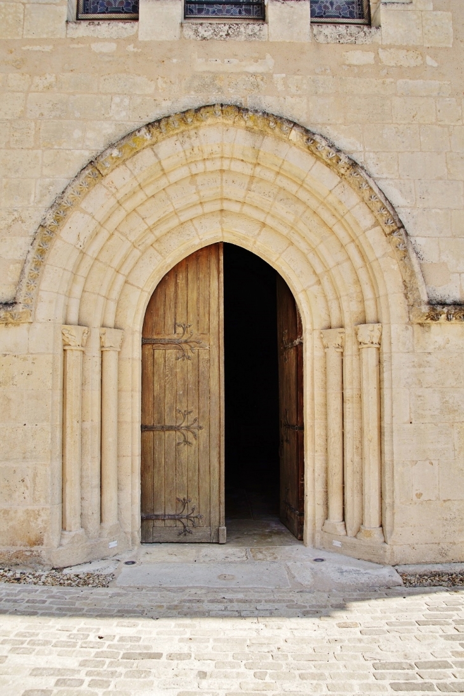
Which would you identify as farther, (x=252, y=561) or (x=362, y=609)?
(x=252, y=561)

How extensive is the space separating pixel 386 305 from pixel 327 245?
76 cm

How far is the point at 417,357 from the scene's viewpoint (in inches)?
169

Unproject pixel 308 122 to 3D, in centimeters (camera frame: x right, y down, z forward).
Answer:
(65, -190, 441)

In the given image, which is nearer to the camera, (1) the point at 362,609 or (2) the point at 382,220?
(1) the point at 362,609

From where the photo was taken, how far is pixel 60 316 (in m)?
4.23

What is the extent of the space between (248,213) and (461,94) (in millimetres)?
2064

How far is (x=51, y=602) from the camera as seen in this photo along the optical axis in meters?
3.52

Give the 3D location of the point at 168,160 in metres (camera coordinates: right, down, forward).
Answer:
(-0.54, -1.58, 4.40)

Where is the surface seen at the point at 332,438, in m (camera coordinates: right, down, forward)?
(0.87, 0.79, 4.56)

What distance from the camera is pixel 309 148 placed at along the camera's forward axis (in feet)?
14.2

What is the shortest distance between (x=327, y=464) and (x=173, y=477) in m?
1.41

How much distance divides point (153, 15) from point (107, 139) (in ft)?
3.75

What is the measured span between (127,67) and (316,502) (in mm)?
4064

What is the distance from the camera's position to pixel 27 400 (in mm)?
4125

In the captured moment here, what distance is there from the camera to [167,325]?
4.97m

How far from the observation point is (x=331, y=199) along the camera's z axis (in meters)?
4.43

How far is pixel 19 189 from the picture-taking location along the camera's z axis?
14.0 feet

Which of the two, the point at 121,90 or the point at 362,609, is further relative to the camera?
the point at 121,90

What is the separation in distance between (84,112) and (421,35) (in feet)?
9.69

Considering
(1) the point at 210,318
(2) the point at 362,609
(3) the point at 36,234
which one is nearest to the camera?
(2) the point at 362,609

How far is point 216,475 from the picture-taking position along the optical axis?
16.0ft

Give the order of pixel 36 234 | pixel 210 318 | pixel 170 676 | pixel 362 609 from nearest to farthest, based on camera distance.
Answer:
pixel 170 676 < pixel 362 609 < pixel 36 234 < pixel 210 318
